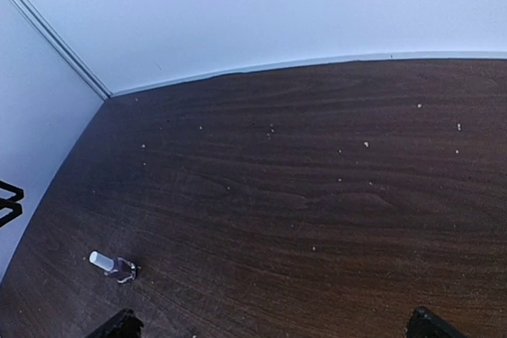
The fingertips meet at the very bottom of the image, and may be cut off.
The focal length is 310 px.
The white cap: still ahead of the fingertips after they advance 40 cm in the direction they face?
Nope.
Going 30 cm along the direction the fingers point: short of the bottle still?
Nope.
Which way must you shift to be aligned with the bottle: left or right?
left
